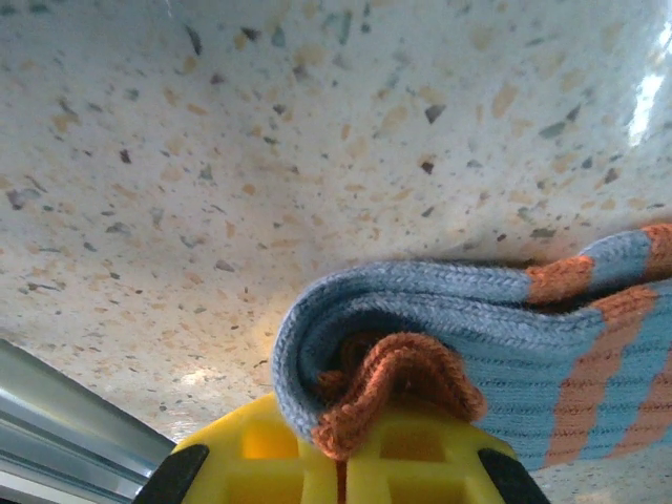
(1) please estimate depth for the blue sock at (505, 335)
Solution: About 73mm from the camera.
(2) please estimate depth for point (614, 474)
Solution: About 166mm from the camera.
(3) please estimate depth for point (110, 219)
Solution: About 67mm from the camera.
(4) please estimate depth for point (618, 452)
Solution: About 115mm from the camera.
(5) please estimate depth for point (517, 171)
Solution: About 60mm from the camera.
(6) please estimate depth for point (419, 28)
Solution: About 46mm from the camera.
